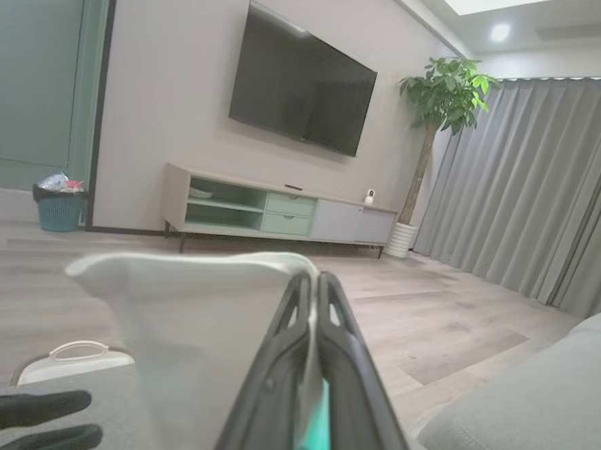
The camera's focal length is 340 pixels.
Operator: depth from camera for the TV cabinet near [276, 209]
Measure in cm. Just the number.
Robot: 239.3
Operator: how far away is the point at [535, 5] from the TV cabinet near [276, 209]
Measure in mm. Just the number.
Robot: 2700
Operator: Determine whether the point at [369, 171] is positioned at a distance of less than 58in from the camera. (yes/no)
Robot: No
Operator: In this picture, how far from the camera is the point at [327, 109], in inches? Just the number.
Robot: 109.0
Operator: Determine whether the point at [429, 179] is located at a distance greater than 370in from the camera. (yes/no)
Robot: No
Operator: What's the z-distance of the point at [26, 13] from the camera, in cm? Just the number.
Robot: 217.1
